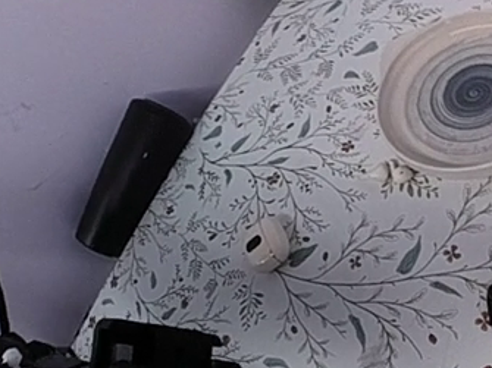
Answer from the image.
Measured end to end, the black cylinder is approximately 8.4in.
A gripper closing on the black cylinder needs an opening of about 3.2in.
A string stretched from the swirl-patterned plate at (476, 93) to the black cylinder at (153, 137) would measure 15.8in.
From the viewpoint of this photo, the swirl-patterned plate is 15.8in away.
